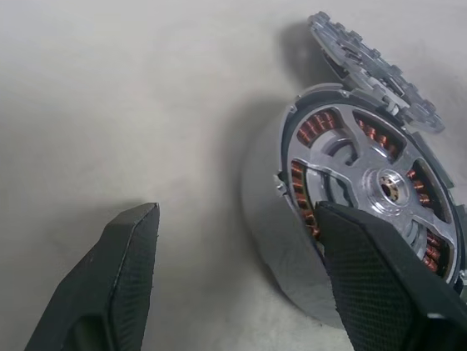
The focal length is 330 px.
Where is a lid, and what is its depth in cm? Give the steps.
Location: (359, 65)
Edges: (309, 23), (439, 131)
Size in the image = √((439 - 309)² + (131 - 23)²) = 169 px
Actual size ≈ 9.0 cm
Depth = focal length × actual size / size in the image = 330 × 9.0 / 169 = 17.6 cm
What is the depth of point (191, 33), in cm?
15.4
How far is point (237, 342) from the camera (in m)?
0.10
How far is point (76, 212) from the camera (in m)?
0.10
